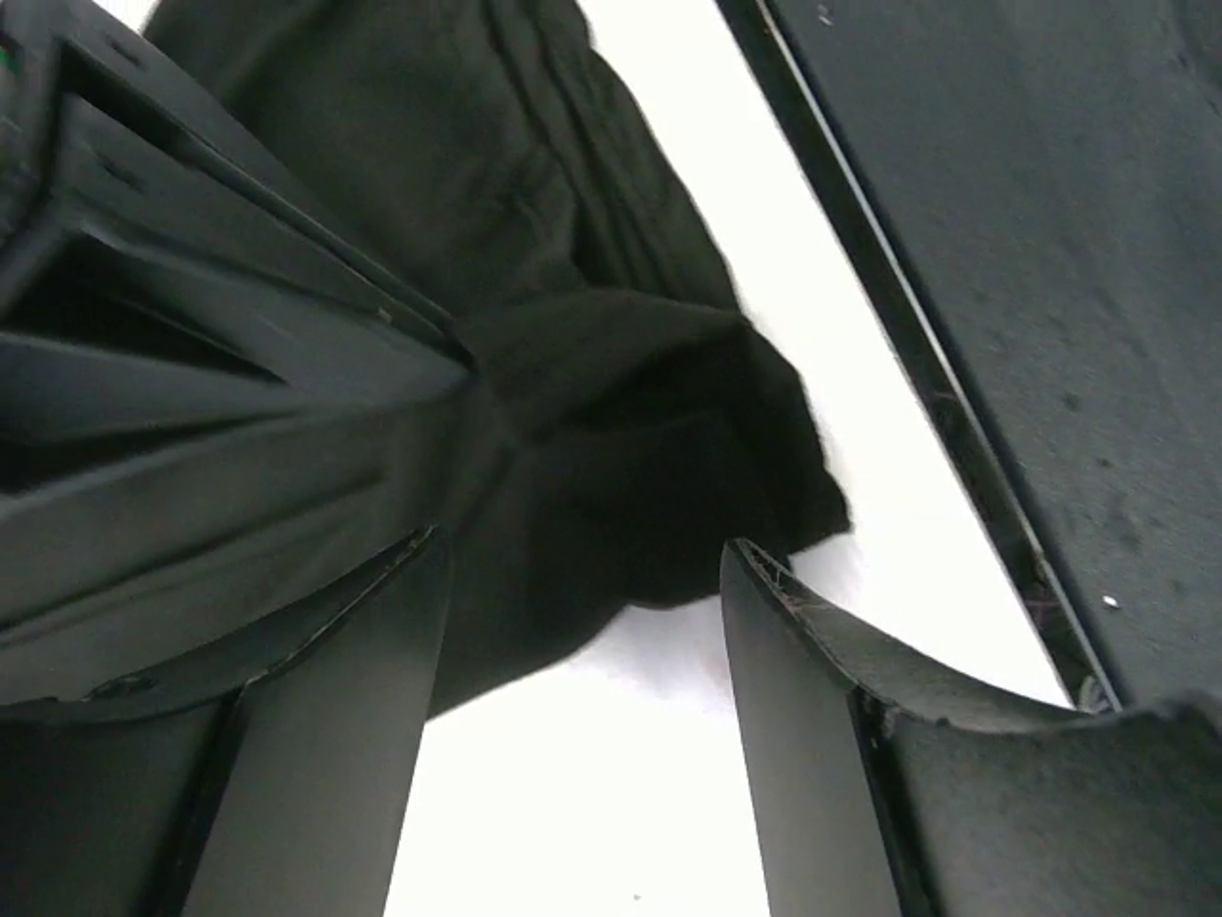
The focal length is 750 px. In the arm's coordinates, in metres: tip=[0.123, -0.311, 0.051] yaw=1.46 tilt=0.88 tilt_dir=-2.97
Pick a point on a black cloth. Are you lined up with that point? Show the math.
Black cloth: at (464, 132)
Going straight down, the gripper lands at: (632, 532)
Offset right in the picture: about -0.044 m
Offset up in the picture: about 0.100 m
Picture right, in the arm's axes = (cos(yaw), sin(yaw)) = (cos(1.46), sin(1.46)) = (0.111, 0.994)
Picture up, in the arm's axes = (-sin(yaw), cos(yaw)) = (-0.994, 0.111)
Move = offset right * picture right + offset up * picture up = -0.044 * (0.111, 0.994) + 0.100 * (-0.994, 0.111) = (-0.104, -0.033) m
New position = tip + move = (0.123, -0.311) + (-0.104, -0.033) = (0.019, -0.344) m
Distance to move = sqrt((-0.104)^2 + (-0.033)^2) = 0.109 m
Lined up (within 0.02 m)? 0.109 >= 0.02, so no
